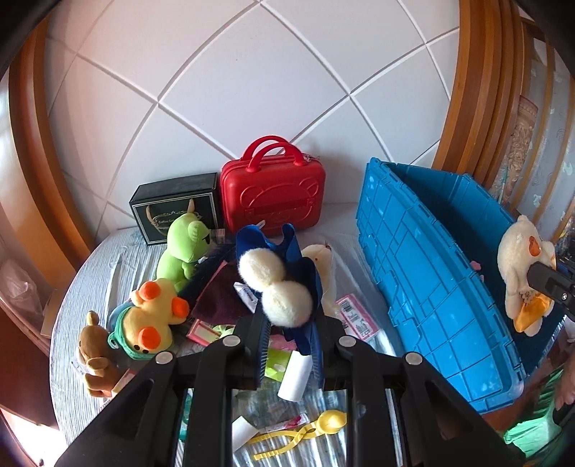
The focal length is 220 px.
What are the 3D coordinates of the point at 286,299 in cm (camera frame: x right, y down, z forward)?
(0.0, 2.4, 9.5)

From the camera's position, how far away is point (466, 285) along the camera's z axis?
23.4 cm

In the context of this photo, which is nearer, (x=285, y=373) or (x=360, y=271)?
(x=285, y=373)

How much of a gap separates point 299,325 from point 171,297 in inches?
15.04

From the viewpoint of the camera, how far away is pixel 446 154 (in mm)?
658

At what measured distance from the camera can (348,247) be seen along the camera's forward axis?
0.689 m

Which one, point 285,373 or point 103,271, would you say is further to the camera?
point 103,271

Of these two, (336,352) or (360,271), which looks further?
(360,271)

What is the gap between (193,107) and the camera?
0.517 meters

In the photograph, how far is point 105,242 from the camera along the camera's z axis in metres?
0.645

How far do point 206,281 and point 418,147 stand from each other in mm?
924

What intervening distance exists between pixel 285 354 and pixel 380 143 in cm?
76.0

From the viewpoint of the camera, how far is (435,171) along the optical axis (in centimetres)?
52.7

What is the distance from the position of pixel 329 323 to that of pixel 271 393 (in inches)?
15.54

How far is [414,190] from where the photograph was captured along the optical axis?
21.98 inches

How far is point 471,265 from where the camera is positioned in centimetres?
24.0

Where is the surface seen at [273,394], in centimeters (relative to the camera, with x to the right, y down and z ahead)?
(-2.7, 30.7, 37.4)

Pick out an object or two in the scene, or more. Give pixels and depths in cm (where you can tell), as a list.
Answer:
- blue dress [277, 284]: 10.0 cm
- red case [273, 190]: 57.4 cm
- striped table [90, 273]
- black box [173, 208]: 58.1 cm
- green plush [185, 248]: 44.6 cm
